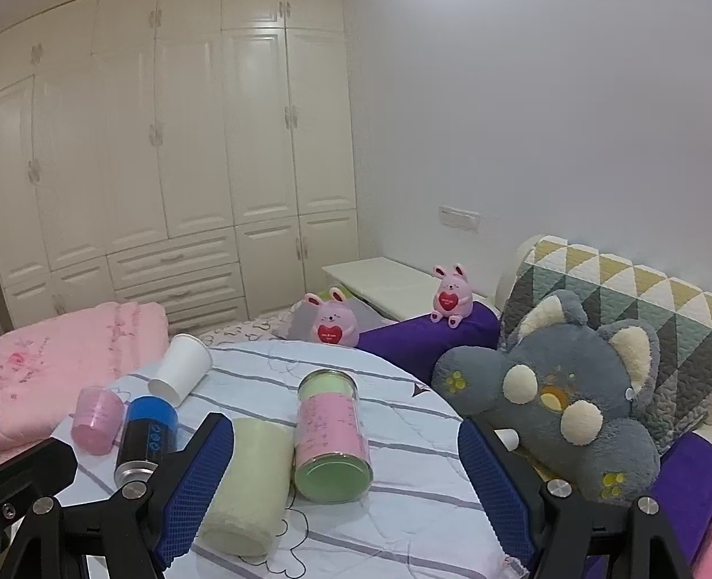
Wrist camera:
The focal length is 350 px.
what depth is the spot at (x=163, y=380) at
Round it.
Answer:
39 centimeters
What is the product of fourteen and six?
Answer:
The product is eighty-four.
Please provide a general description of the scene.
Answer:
A gripper with two blue-padded fingers is positioned over a table covered with a white, striped cloth, on which several cylindrical items stand or lie. Plush toys rest on the furniture beyond the table, including a large grey one on the right. Pale cabinets line the back left of the room, and a plain wall is on the right.
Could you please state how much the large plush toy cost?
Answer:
The photo cannot show its price.
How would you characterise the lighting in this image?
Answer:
The lighting is soft and fairly even, without harsh shadows.
